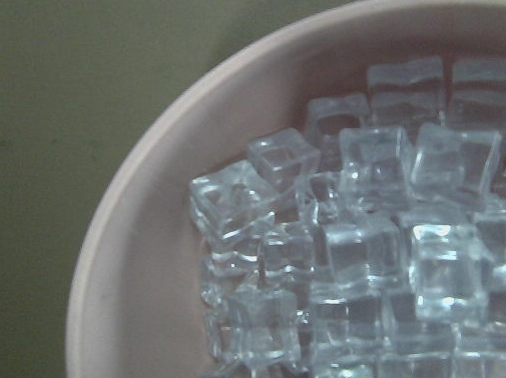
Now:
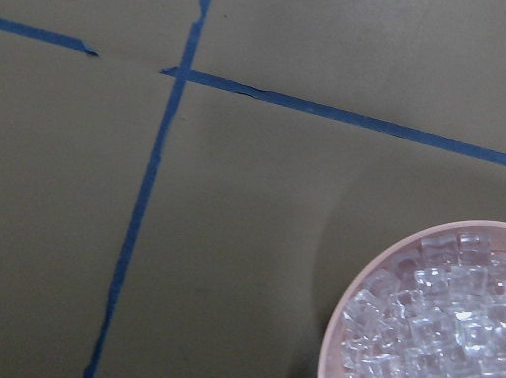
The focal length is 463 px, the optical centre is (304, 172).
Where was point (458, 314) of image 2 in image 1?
[419, 228]
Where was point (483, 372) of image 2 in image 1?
[459, 349]
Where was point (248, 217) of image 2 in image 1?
[79, 24]
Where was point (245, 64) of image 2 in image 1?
out of view
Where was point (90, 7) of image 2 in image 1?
out of view
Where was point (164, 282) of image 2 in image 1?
out of view
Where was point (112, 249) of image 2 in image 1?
out of view
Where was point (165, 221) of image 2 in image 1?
out of view
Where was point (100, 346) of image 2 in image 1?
out of view
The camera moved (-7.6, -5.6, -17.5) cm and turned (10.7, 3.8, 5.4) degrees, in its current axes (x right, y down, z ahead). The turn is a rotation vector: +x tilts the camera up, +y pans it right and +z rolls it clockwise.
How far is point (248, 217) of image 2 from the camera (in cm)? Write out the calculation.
In image 1: (79, 24)
Lens distortion: small
With the camera's turn undone = (79, 24) rotated by (-10.7, -3.8, -5.4) degrees = (40, 134)
Disparity in x = 40 − 248 = -208 px
Pixels from centre = 40 − 304 = -264 px
Depth = (focal length × move right − pixels from centre × move ahead) / disparity = (463 × (-7.6) − (-264) × (-17.5)) / (-208) = (-3518.8 − 4620) / (-208) = -8138.8 / (-208) = 39.1 cm
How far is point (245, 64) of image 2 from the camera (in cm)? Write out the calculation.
In image 1: out of view, so can't triangulate
Estimated depth ≈ 39.7 cm
